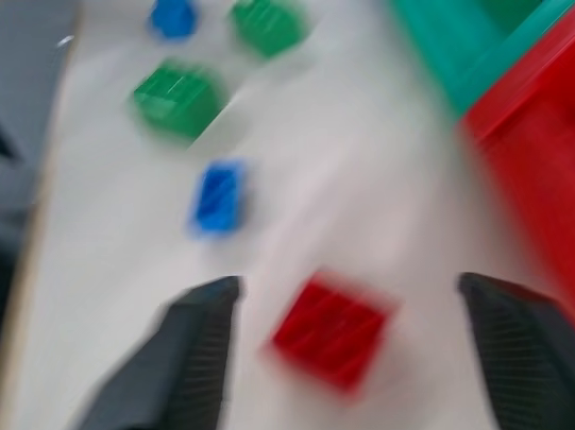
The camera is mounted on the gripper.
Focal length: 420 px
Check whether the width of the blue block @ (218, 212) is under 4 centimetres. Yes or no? Yes.
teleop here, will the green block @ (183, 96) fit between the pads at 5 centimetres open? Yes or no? Yes.
